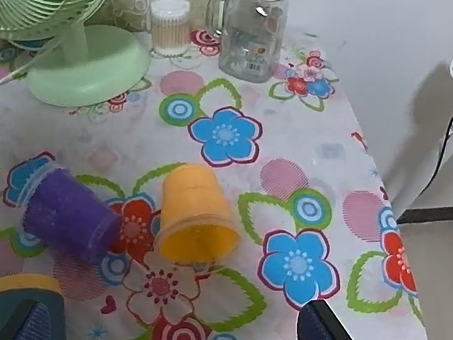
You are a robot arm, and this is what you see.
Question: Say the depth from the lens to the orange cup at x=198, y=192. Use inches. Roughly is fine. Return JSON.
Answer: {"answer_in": 13}

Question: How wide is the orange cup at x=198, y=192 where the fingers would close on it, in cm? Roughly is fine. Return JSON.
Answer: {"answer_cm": 6}

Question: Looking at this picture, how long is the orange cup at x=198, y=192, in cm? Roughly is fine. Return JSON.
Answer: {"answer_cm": 9}

